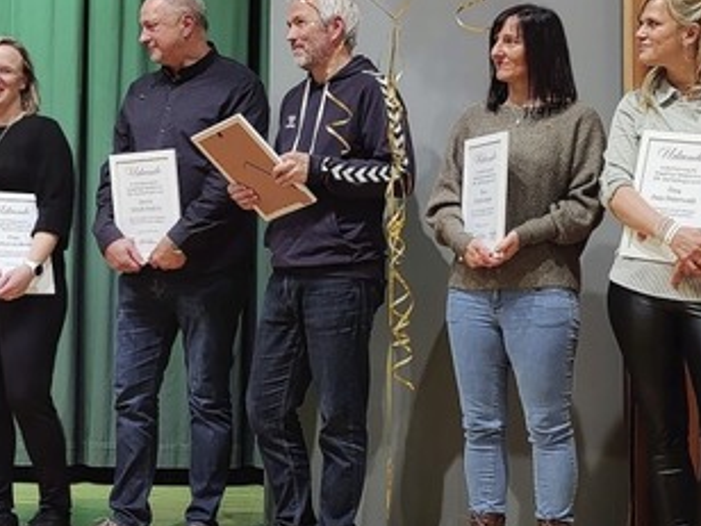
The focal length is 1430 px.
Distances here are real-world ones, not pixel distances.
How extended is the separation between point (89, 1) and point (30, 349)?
2291 millimetres

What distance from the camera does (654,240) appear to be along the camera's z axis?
11.6 ft

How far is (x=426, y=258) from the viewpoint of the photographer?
432cm

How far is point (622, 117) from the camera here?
3709mm

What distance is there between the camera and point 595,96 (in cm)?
421

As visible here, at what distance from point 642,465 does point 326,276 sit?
41.2 inches

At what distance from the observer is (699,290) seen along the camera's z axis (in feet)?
11.5

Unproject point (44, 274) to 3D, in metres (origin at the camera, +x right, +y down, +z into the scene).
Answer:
(-0.93, 0.03, 4.30)

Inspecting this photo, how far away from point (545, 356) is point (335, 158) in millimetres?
787

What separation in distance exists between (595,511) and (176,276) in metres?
1.39

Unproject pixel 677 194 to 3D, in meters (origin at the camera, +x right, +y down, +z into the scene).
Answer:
(0.79, -0.17, 3.54)

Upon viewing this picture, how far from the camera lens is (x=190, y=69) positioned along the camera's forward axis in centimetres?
431

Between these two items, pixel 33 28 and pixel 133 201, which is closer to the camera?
pixel 133 201

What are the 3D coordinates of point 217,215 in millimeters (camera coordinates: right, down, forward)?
(-383, -137, 4098)

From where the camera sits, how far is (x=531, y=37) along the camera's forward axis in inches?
150

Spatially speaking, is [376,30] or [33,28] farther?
[33,28]

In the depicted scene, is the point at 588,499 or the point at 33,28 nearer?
the point at 588,499

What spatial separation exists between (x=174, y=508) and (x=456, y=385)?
1.71 meters

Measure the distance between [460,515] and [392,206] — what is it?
3.78 feet

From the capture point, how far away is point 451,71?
14.1 ft

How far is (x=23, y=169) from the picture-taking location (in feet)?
14.3
